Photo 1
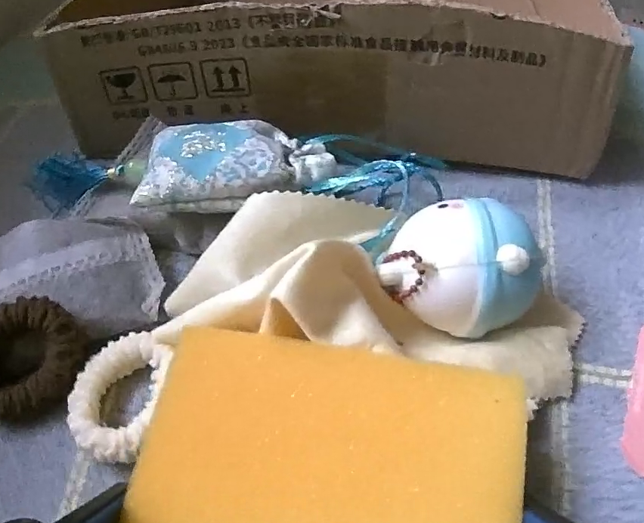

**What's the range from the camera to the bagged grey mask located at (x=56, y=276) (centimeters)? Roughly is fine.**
Approximately 19 centimeters.

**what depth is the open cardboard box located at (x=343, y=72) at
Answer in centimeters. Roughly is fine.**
Approximately 22 centimeters.

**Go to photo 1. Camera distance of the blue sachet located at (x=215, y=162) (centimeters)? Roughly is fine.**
Approximately 20 centimeters.

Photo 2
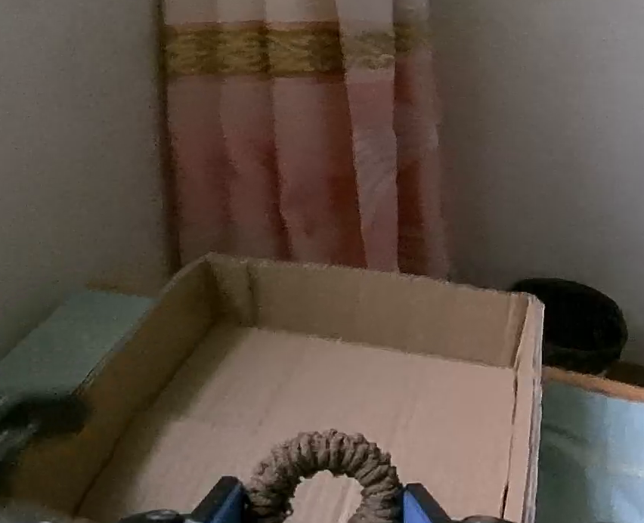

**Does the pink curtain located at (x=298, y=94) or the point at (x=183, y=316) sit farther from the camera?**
The pink curtain located at (x=298, y=94).

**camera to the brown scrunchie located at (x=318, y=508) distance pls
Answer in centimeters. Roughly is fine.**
Approximately 29 centimeters.

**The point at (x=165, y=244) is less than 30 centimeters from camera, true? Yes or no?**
No.

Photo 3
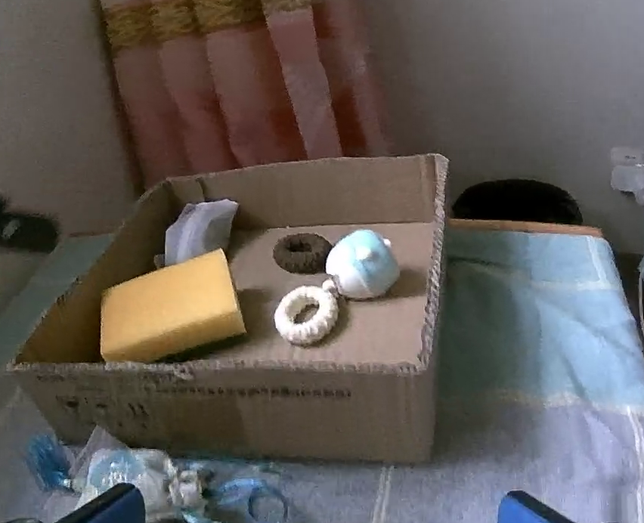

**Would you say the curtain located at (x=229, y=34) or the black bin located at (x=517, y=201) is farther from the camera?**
The black bin.

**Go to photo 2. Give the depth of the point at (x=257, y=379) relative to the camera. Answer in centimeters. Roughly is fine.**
Approximately 39 centimeters.

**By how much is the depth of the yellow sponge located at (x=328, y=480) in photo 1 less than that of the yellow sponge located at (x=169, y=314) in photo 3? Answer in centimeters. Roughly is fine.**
25 centimeters.

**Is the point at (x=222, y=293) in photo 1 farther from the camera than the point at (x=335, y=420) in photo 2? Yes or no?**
No.

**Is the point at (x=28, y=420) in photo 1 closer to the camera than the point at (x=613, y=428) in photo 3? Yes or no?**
Yes.

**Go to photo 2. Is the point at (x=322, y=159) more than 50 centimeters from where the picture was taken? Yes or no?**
Yes.

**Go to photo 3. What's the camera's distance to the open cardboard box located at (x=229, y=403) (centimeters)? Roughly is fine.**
Approximately 29 centimeters.

